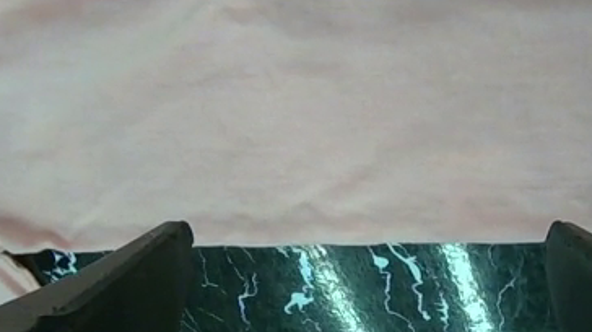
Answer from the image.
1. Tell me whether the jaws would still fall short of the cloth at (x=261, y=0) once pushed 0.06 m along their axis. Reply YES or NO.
YES
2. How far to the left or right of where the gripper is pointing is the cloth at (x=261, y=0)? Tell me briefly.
Around 0.04 m left.
